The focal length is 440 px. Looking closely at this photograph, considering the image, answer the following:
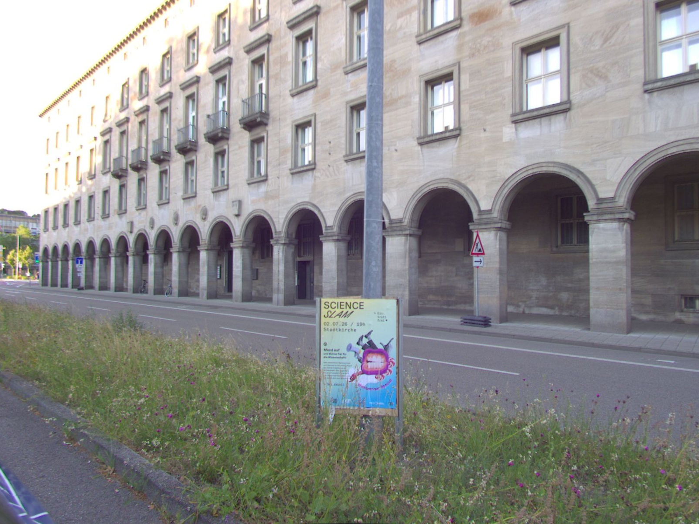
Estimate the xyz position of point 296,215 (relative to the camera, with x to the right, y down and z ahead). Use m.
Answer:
(-2.62, -2.24, 21.45)

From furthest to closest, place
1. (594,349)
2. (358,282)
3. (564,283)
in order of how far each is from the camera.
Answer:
(358,282)
(564,283)
(594,349)

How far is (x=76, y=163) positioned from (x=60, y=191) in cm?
539

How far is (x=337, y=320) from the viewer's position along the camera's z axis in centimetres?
1664

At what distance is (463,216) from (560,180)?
13.3 ft

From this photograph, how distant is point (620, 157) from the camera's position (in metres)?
12.1

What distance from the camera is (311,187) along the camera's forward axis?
20469 millimetres

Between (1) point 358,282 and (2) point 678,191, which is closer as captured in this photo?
(2) point 678,191

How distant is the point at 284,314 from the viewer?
61.7 ft

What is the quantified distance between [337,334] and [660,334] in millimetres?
8762

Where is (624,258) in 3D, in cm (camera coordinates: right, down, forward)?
(758, -10, 1205)

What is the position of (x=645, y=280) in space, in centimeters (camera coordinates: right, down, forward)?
(991, 59, 1458)

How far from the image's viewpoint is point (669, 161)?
11987mm

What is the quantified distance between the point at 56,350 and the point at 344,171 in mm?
14189

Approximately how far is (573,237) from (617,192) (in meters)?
4.34

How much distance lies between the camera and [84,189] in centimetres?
4185

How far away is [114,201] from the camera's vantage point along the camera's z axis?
120ft

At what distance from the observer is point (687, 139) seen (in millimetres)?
11125

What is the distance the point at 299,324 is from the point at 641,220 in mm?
12108

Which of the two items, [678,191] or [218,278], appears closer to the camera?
[678,191]

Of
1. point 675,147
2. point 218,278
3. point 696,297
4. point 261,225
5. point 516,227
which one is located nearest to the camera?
point 675,147

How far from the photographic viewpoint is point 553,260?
16.5m

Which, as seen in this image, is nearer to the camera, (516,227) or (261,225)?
(516,227)
